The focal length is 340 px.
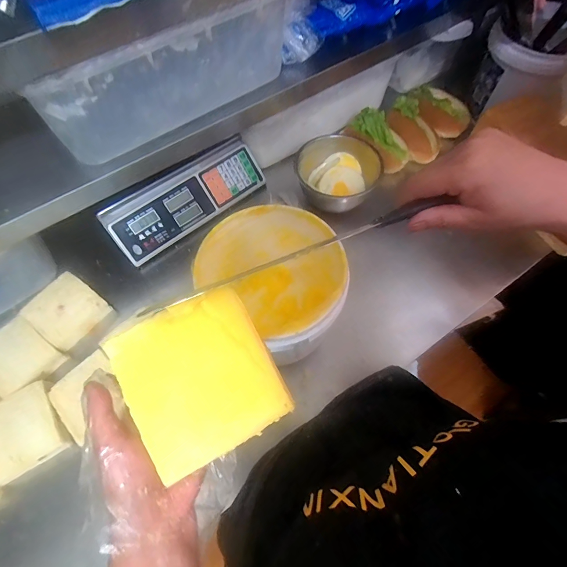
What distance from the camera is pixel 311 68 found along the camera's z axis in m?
0.682

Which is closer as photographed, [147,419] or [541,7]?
[147,419]

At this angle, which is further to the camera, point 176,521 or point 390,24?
point 390,24

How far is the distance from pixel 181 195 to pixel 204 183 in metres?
0.054

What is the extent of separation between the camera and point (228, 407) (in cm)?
24.9

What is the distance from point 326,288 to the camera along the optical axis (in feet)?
1.961

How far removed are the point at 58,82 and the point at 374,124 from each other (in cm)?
60.2

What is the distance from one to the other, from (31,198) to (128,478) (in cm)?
61.2

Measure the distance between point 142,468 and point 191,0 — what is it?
52.4 centimetres

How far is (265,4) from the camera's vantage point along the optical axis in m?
0.497

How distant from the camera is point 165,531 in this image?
0.229m

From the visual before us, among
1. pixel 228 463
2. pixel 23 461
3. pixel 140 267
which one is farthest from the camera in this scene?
pixel 140 267

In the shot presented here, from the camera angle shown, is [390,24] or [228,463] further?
[390,24]

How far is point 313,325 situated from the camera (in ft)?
1.373

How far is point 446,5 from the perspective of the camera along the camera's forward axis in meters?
0.734

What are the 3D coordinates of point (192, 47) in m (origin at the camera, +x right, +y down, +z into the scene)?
(-0.128, -0.331, 0.482)

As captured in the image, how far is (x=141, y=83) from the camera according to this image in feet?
1.565

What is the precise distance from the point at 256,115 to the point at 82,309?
1.824 feet

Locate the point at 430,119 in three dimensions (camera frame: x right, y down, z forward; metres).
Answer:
(0.345, -0.384, 0.805)

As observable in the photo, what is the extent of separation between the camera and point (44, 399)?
0.536m

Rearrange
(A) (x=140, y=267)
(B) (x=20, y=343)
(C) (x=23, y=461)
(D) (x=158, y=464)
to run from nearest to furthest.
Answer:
(D) (x=158, y=464)
(C) (x=23, y=461)
(B) (x=20, y=343)
(A) (x=140, y=267)

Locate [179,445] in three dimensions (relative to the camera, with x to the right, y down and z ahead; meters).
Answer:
(-0.073, 0.113, 0.241)
